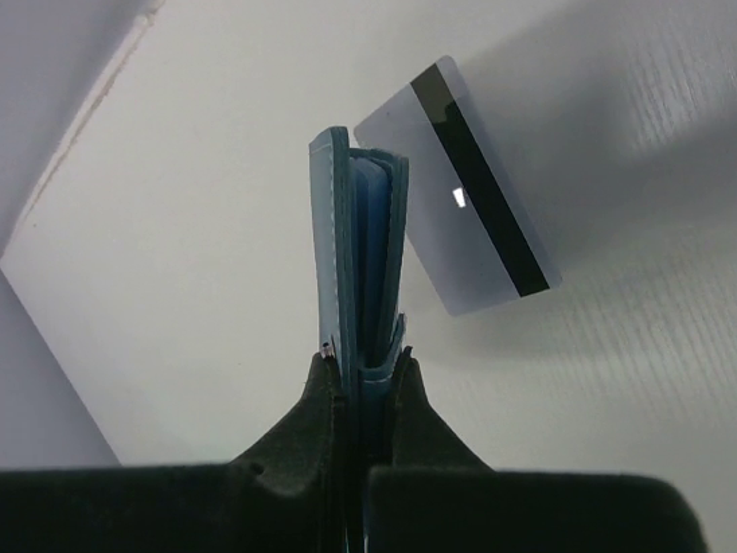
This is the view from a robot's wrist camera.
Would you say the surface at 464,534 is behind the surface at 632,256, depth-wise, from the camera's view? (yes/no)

No.

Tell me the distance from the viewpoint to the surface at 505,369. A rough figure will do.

211 mm.

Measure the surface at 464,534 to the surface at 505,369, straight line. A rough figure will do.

189 mm.

